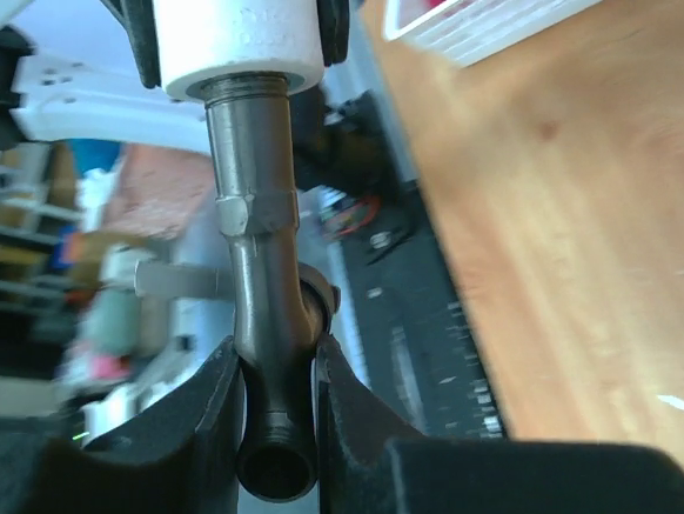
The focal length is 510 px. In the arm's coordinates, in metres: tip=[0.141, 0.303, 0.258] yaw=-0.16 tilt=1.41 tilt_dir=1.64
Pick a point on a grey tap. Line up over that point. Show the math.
Grey tap: at (267, 271)
Where the gripper would land: (653, 421)
Gap right in the image: about 0.032 m (measured in the arm's xy plane; from this camera angle, the point appears left of the landing spot)
Gap up in the image: about 0.005 m
Image right, in the arm's axes = (cos(yaw), sin(yaw)) = (cos(-0.16), sin(-0.16)) = (0.987, -0.159)
Image up, in the arm's axes = (-sin(yaw), cos(yaw)) = (0.159, 0.987)
Move = gap right * image right + gap up * image up = 0.032 * (0.987, -0.159) + 0.005 * (0.159, 0.987) = (0.032, 0.000) m
Target = tip + move = (0.141, 0.303) + (0.032, 0.000) = (0.173, 0.303) m
Length of the move = sqrt(0.032^2 + 0.000^2) = 0.032 m
Lined up before moving (within 0.02 m)? 0.032 >= 0.02, so no
